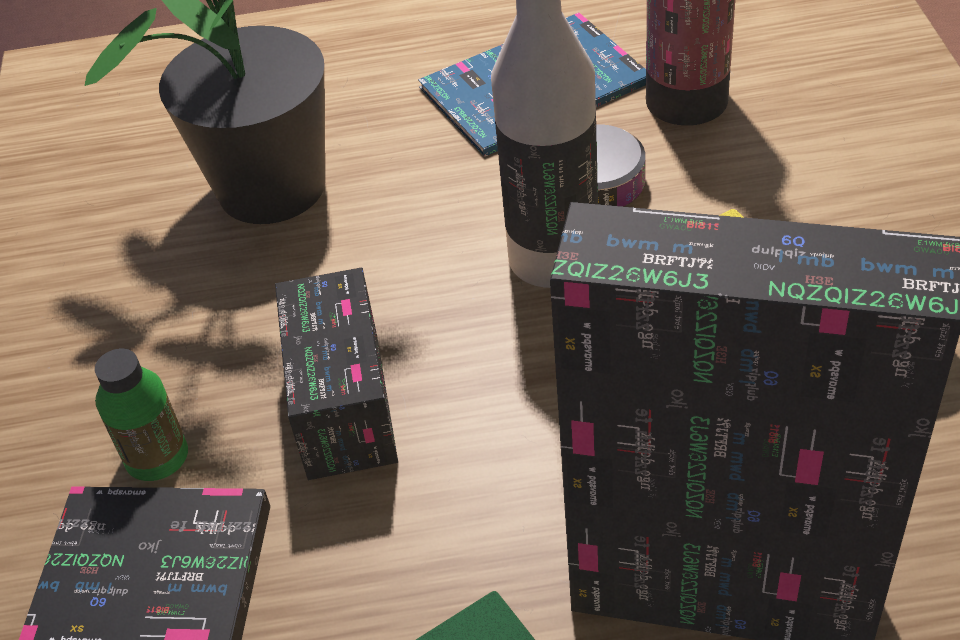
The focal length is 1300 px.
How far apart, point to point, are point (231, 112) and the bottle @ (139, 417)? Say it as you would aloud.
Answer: twenty-eight centimetres
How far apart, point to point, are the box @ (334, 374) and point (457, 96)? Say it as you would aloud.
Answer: forty-one centimetres
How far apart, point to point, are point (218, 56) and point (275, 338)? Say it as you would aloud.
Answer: twenty-three centimetres
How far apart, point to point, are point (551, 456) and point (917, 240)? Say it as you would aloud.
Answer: thirty-eight centimetres
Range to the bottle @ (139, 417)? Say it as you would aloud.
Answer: ninety-one centimetres
